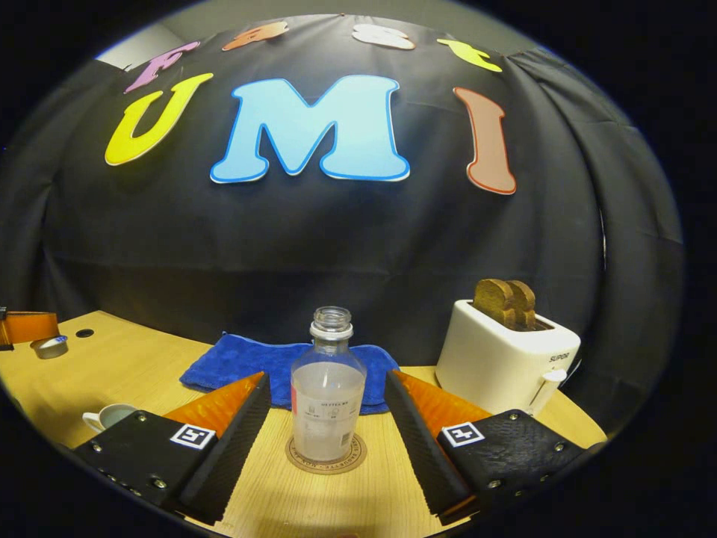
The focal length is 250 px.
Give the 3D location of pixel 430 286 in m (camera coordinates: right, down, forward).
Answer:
(0.128, 0.034, 0.406)

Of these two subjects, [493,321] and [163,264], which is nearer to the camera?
[493,321]

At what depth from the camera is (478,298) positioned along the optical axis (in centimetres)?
31.4

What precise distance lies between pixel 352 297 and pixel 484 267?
260 millimetres

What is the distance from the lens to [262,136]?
34.2cm

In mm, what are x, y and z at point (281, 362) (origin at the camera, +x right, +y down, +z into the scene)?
(-122, 173, 346)

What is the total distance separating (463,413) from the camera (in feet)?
0.277

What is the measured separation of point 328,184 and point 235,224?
0.174 metres

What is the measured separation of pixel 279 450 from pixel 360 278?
31.3 centimetres

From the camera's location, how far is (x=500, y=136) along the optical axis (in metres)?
0.382

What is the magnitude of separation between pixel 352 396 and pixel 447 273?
0.319m

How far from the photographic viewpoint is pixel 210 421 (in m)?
0.067

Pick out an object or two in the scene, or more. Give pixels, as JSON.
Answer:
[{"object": "water bottle", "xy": [327, 407]}]

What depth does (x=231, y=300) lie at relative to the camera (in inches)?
15.07

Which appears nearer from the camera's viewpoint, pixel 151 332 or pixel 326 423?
pixel 326 423

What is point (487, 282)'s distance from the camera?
0.945ft

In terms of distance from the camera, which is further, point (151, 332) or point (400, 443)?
point (151, 332)

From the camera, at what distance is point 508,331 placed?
0.215 m
